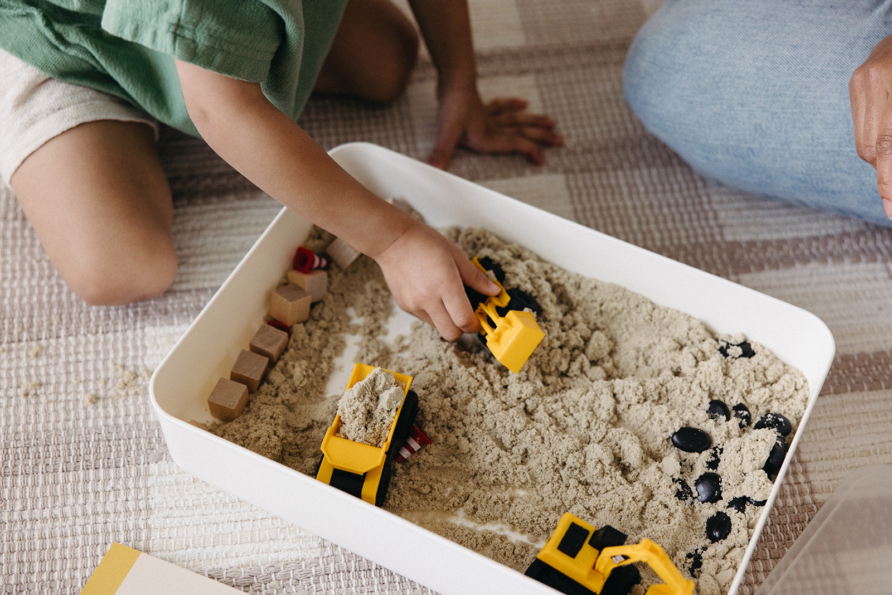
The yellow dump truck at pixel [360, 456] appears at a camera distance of 61 cm.
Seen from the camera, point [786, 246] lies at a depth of 83 cm.
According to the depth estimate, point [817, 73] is 76 cm from the camera.
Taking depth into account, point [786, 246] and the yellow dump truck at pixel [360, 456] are 44 cm apart.
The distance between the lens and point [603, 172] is 88 cm.
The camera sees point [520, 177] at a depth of 88 cm.
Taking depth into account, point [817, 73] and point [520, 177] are 26 cm apart.
